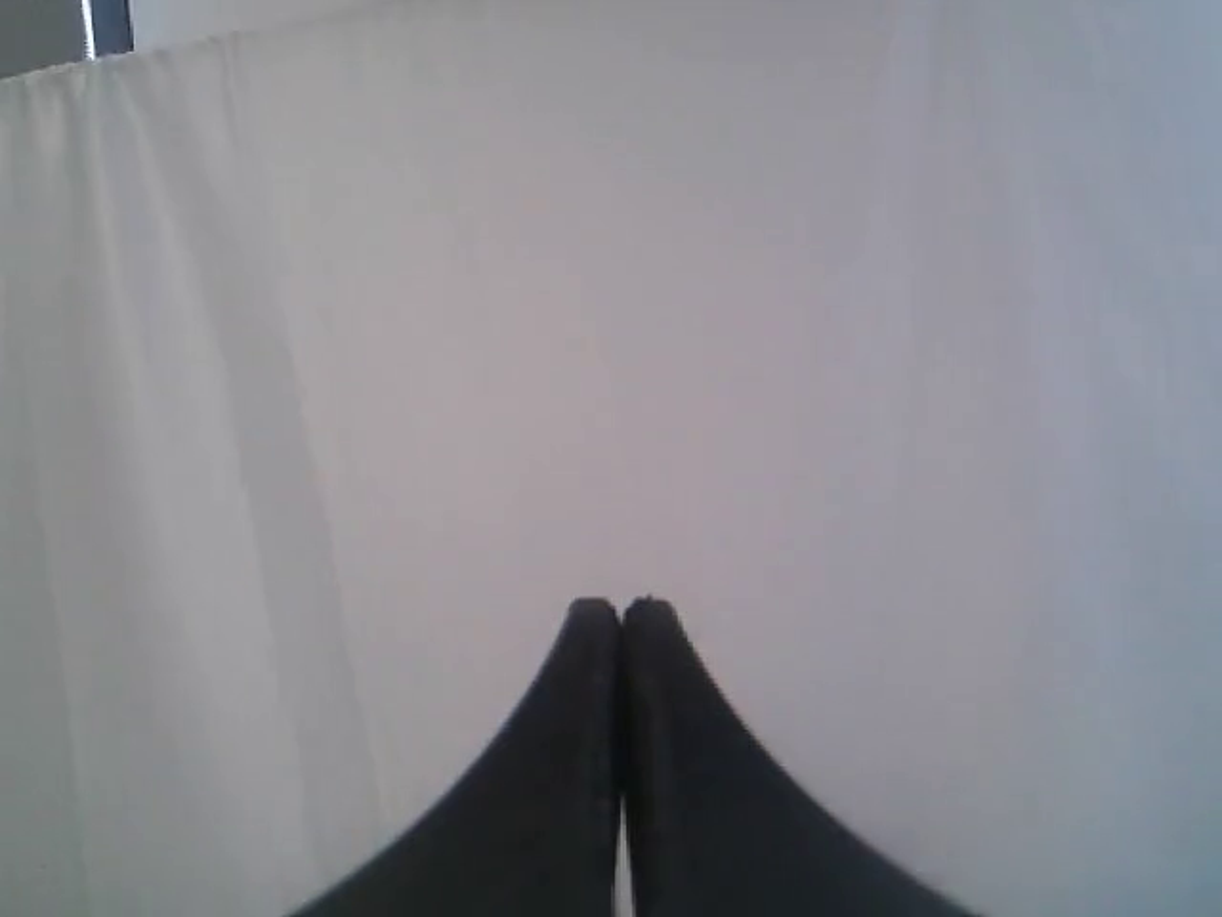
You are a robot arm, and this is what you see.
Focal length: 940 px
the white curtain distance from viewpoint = 0.427 m.
